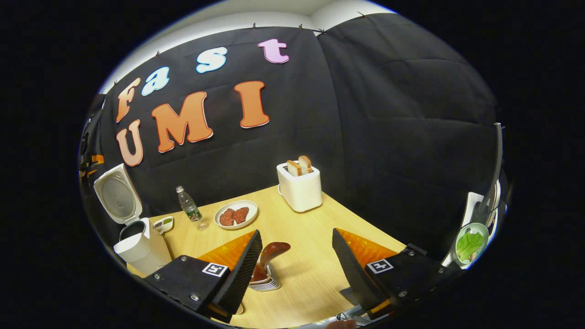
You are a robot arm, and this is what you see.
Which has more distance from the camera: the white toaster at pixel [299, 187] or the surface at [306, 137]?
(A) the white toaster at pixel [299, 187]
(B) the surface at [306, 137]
B
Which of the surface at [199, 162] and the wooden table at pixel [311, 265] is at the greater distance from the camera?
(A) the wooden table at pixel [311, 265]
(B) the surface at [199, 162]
B
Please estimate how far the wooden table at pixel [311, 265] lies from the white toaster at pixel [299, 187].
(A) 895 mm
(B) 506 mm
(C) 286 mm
C
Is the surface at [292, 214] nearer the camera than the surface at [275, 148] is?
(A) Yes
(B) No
A
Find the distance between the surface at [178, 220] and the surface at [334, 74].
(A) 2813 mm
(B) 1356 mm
B
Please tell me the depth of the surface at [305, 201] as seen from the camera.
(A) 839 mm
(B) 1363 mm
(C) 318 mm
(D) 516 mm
D
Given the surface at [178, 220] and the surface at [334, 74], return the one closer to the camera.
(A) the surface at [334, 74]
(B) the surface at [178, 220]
B
